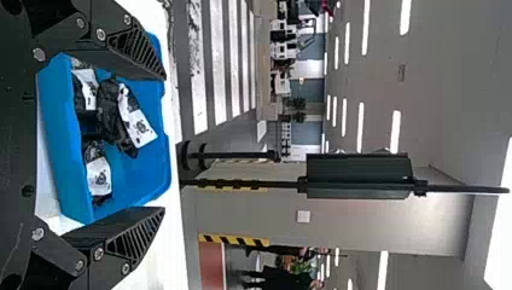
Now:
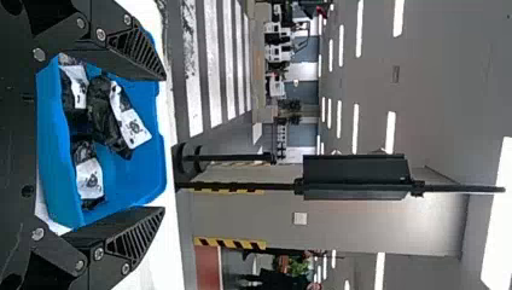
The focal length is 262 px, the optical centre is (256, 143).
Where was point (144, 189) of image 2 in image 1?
[149, 187]
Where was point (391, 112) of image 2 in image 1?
[397, 112]
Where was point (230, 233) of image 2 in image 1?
[233, 230]
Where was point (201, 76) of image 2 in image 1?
[206, 74]
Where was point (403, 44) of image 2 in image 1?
[410, 42]
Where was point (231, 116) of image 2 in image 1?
[235, 114]
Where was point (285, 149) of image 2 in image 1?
[290, 146]
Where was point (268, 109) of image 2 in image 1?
[273, 106]
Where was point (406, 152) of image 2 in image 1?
[410, 152]
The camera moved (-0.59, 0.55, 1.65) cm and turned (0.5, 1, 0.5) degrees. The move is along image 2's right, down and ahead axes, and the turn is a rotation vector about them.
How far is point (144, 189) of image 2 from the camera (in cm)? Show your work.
Same point in image 1: (149, 187)
Lens distortion: small
With the camera's turn undone = (149, 187) rotated by (-0.5, -1, -0.5) degrees = (144, 191)
Shift in y = 191 - 189 = 2 px, too small to triangulate
Depth by eye ≈ 51.4 cm
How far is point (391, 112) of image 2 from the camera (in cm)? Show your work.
Same point in image 1: (397, 112)
Lens distortion: small
With the camera's turn undone = (397, 112) rotated by (-0.5, -1, -0.5) degrees = (391, 113)
Shift in y = 113 - 112 = 1 px, too small to triangulate
Depth by eye ≈ 423.2 cm
